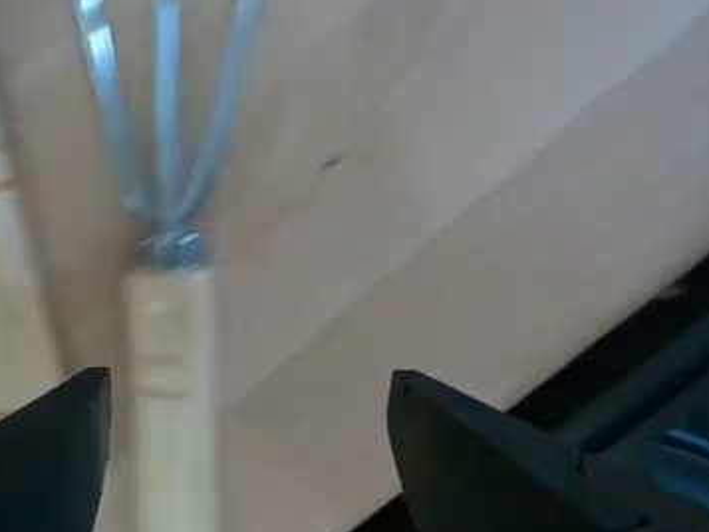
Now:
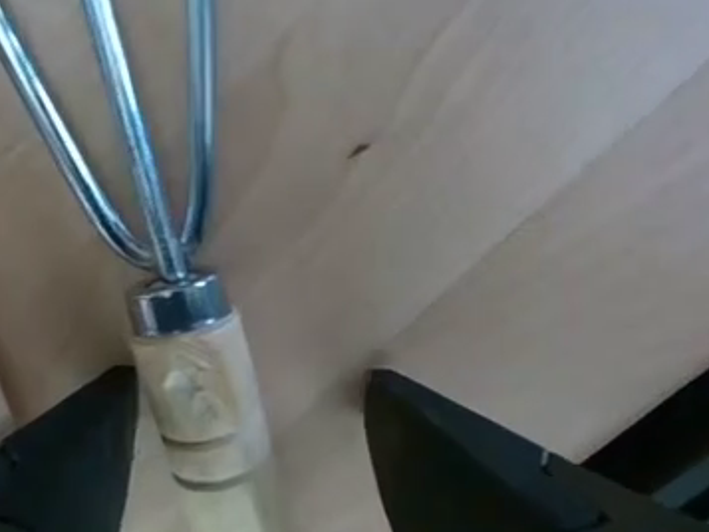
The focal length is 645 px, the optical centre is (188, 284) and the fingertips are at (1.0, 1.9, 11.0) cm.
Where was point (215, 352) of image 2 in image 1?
[189, 291]
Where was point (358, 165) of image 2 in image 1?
[329, 175]
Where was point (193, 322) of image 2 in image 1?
[177, 266]
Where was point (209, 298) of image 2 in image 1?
[195, 250]
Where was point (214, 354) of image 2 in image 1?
[188, 292]
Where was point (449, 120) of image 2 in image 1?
[398, 143]
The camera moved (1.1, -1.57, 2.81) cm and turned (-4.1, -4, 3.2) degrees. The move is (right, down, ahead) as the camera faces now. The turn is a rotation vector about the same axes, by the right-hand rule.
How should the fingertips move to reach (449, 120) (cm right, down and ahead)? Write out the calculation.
In image 1: (398, 143)
Lens distortion: small
Corrected for the turn = (398, 143) rotated by (4.1, 4, -3.2) degrees = (444, 76)
Parallax in y = 76 - 120 = -44 px
Pixels from centre = 76 - 284 = -208 px
Depth = (focal length · move down - pixels from centre · move ahead) / parallax = (645 · (-1.57) - (-208) · 2.81) / (-44) = (-1012.65 - (-584.48)) / (-44) = -428.17 / (-44) = 9.7 cm
Right of the camera = (x - centre x) · depth / focal length = (449 - 188) · 9.7 / 645 = 3.9 cm
Down from the camera = (y - centre y) · depth / focal length = (120 - 284) · 9.7 / 645 = -2.5 cm
Offset = (right, down, depth) - fingertips = (3.9, -2.5, 9.7) - (1.0, 1.9, 11.0) = (2.9, -4.4, -1.3) cm
If I closed now, would that point be between the fingertips? no
